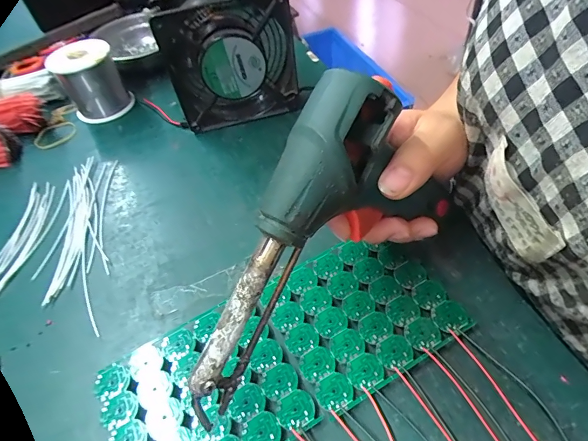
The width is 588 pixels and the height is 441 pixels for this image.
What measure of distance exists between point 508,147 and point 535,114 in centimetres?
1.9

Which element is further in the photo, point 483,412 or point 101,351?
point 101,351

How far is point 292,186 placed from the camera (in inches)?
6.65

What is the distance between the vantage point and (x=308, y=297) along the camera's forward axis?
25.4 centimetres

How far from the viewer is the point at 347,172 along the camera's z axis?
0.169 m

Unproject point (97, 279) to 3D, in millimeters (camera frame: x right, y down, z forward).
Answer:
(-151, 46, 289)

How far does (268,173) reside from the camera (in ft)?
1.138

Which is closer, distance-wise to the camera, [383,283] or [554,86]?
[554,86]

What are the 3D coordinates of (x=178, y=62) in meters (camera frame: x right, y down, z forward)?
(-0.145, -0.198, 0.469)

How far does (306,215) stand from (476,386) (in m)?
0.147

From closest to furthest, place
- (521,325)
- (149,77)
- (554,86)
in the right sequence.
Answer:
(554,86), (521,325), (149,77)

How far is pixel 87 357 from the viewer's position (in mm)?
246

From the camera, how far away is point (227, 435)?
0.205 meters

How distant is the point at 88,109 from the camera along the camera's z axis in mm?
422

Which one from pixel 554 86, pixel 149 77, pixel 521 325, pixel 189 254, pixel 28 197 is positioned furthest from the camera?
pixel 149 77

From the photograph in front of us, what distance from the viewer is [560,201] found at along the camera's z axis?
0.515ft

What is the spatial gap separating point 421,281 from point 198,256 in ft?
0.544

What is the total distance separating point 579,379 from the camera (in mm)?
213

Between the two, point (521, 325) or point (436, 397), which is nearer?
point (436, 397)

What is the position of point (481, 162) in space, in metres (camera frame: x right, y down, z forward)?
(0.112, -0.035, 0.224)

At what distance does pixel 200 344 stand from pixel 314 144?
0.495 feet

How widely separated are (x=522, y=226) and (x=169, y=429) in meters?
0.215

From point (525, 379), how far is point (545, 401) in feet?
0.044
